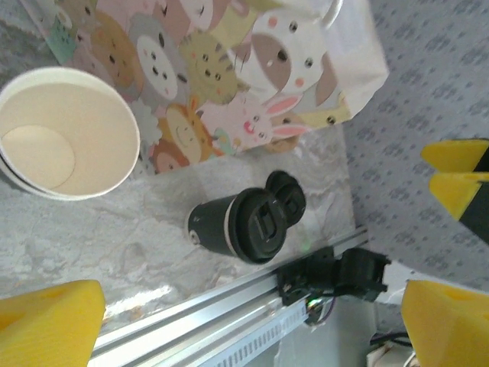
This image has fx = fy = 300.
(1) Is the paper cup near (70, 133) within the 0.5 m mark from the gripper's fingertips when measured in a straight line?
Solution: Yes
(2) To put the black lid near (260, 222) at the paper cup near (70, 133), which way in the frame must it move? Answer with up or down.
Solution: Up
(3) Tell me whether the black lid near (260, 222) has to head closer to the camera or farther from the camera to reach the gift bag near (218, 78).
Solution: Closer
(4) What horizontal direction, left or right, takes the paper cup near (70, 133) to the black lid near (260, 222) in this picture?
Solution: Right
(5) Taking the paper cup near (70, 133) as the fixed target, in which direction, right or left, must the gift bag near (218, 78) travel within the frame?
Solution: Left
